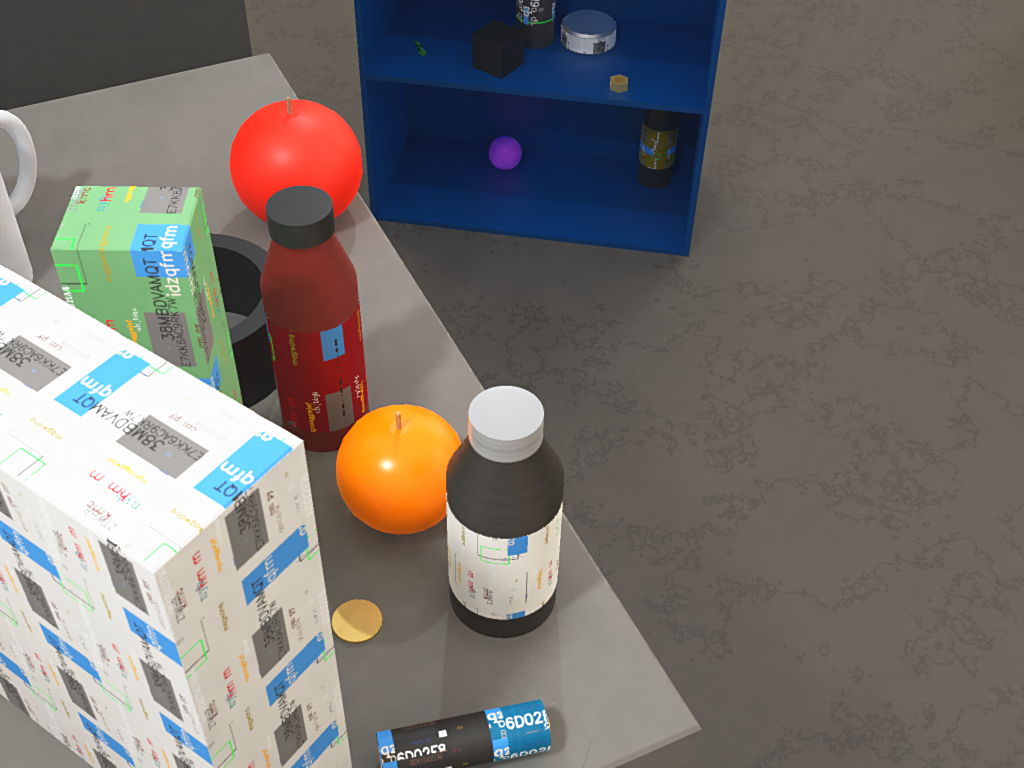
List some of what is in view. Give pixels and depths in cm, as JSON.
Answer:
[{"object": "battery", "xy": [467, 738], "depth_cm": 51.3}, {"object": "coin", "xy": [357, 621], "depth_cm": 57.3}]

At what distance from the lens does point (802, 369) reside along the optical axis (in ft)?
6.089

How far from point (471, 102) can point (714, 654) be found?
3.602 ft

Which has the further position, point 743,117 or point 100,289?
point 743,117

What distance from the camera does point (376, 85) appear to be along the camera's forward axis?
1.973 meters

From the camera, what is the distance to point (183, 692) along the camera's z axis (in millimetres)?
388

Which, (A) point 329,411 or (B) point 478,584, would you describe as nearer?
(B) point 478,584

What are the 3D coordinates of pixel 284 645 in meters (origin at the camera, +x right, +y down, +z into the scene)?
(-0.076, 0.087, 0.421)

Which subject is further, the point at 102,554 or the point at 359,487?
the point at 359,487

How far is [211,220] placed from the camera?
781 millimetres

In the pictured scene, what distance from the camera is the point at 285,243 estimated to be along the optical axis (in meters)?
0.562

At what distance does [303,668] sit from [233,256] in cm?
31.1

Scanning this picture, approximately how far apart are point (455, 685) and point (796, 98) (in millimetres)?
2018

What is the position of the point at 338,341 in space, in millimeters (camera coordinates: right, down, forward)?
(-82, -20, 599)

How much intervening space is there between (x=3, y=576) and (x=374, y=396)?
27.1cm

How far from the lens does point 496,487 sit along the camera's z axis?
1.659 feet

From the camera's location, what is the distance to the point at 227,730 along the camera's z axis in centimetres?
41.3

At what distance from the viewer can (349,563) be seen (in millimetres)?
598
